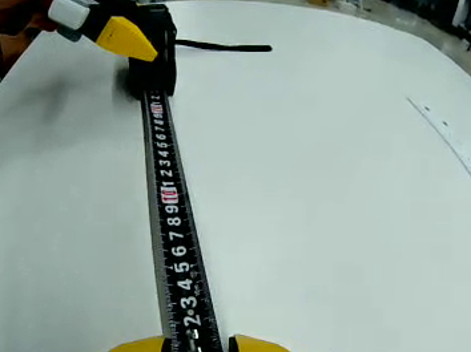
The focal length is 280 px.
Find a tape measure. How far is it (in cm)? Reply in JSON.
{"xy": [180, 272], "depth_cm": 14.5}
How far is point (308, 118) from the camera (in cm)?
25.1
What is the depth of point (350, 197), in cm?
19.6
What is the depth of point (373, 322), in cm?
13.9
